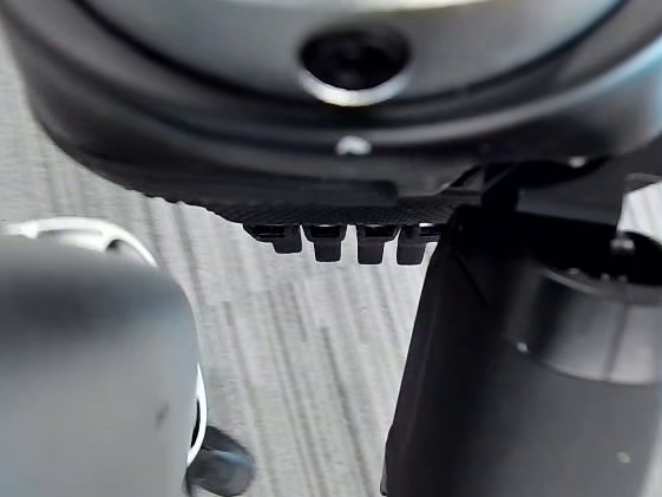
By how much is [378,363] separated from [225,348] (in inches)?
9.35

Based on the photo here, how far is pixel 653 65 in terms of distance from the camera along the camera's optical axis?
4.2 centimetres

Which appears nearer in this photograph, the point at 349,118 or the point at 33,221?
the point at 349,118

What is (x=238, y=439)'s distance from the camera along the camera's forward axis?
0.507 metres

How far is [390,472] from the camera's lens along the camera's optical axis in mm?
64

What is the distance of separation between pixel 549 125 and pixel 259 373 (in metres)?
0.533

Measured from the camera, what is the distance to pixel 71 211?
0.474m

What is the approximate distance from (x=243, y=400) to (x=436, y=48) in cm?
54.8

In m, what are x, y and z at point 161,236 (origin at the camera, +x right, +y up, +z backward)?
(-0.228, 0.014, -0.500)

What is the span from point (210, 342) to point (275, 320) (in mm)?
93

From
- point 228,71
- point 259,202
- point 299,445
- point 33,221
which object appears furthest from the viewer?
point 299,445

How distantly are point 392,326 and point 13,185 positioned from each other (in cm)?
53.9

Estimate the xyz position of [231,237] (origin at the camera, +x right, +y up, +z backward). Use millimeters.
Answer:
(-142, 13, -524)

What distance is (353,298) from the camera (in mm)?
563

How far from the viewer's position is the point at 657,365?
4.0cm

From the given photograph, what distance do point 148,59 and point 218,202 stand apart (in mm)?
28

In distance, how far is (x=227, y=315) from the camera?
0.516 meters

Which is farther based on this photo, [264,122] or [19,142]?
[19,142]

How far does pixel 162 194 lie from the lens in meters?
0.065

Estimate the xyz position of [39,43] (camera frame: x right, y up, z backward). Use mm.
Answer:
(-33, 23, -44)

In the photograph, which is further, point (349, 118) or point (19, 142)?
point (19, 142)

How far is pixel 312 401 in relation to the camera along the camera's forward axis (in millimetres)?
536

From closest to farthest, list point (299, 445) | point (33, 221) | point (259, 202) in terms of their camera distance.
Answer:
point (259, 202) < point (33, 221) < point (299, 445)
